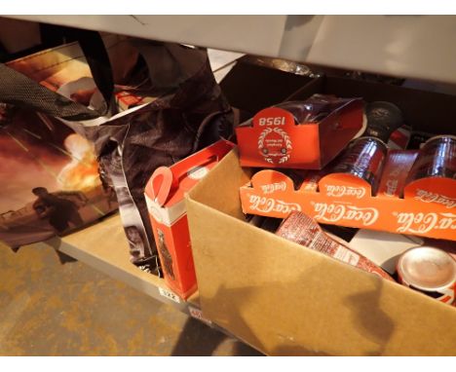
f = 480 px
camera to the paper packaging at pixel [176, 216] distance pls
(Unit: cm)
Answer: Looks like 68.9 cm.
Tell me the distance from the viewpoint to the point at [7, 208]. (Unit: cm)
Answer: The point at [7, 208] sits about 81.4 cm away.
Depth of the point at [222, 252] from the viewer? (Unit: cm)
Answer: About 62.8 cm from the camera.
